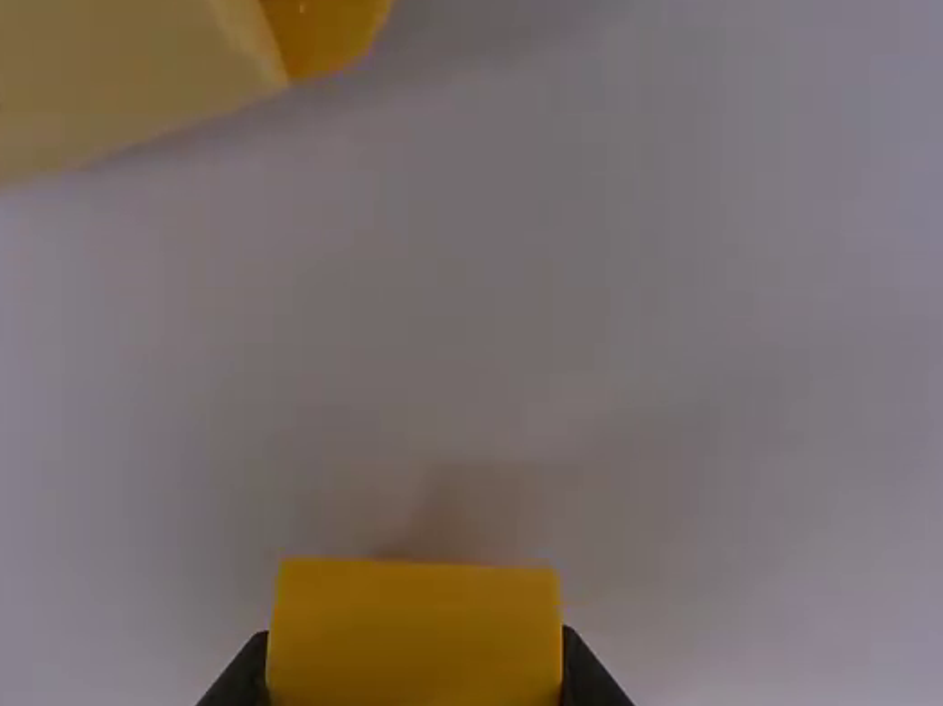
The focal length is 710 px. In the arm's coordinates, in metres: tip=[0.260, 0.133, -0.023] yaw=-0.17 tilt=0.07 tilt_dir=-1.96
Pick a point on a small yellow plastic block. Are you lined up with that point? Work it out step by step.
Small yellow plastic block: at (416, 665)
Where the gripper would land: (415, 670)
Error right in the picture ≈ 0.001 m
Error up in the picture ≈ 0.015 m
Picture right, in the arm's axes = (cos(yaw), sin(yaw)) = (cos(-0.17), sin(-0.17)) = (0.986, -0.169)
Picture up, in the arm's axes = (-sin(yaw), cos(yaw)) = (0.169, 0.986)
Move = error right * picture right + error up * picture up = 0.001 * (0.986, -0.169) + 0.015 * (0.169, 0.986) = (0.004, 0.015) m
Goal = tip + move = (0.260, 0.133) + (0.004, 0.015) = (0.264, 0.148) m
Distance to move = sqrt(0.004^2 + 0.015^2) = 0.016 m
Lined up (within 0.02 m)? 0.016 < 0.02, so yes
